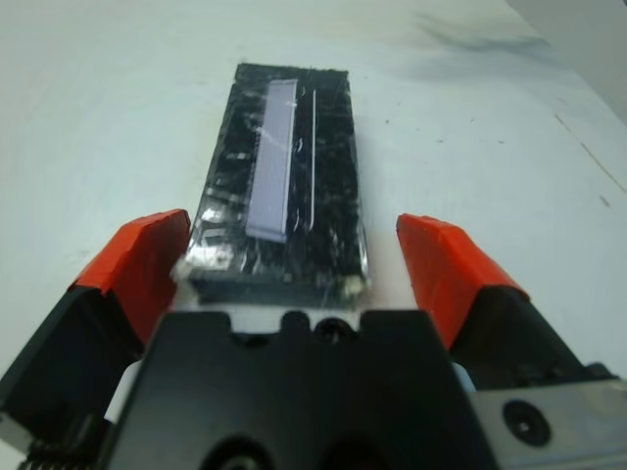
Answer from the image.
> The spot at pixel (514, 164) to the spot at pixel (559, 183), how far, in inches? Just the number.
0.9
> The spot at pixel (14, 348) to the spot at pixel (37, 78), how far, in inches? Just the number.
7.1
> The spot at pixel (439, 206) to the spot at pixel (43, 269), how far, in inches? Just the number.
6.5
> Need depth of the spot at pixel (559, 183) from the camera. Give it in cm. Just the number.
15.3
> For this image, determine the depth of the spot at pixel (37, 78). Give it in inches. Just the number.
7.1
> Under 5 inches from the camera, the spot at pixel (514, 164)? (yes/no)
no
